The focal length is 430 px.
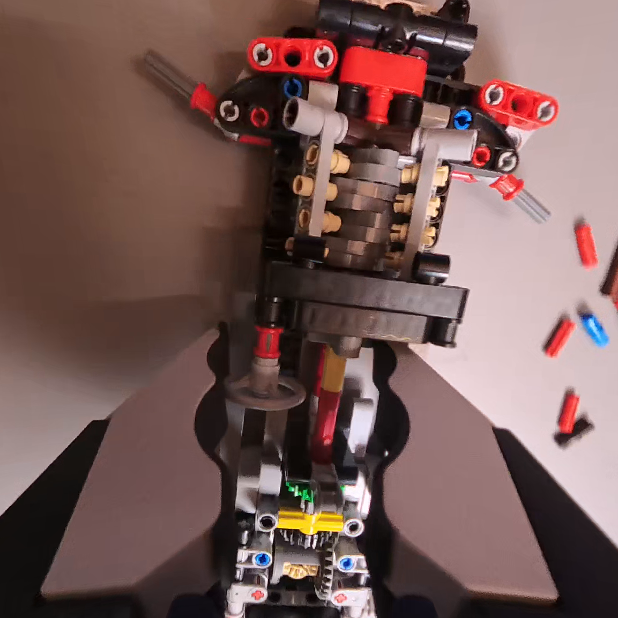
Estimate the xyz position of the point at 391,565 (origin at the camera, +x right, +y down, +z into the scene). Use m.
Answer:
(0.014, 0.044, 0.067)

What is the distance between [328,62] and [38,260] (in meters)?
0.112

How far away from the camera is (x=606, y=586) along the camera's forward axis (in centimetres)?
5.7

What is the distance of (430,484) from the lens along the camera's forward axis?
0.075m

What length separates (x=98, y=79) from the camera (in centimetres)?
14.5

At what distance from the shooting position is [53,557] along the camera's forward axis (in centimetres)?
6.0

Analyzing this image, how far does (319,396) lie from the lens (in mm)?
136

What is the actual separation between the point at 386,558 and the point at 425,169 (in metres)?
0.097

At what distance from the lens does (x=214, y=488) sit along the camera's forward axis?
7.3 cm

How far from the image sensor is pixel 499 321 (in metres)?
0.171

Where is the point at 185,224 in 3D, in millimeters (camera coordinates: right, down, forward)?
(-43, -27, 154)

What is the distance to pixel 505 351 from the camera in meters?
0.173

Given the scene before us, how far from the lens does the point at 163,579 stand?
58 mm

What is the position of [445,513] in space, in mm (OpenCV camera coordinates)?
(23, 35, 69)
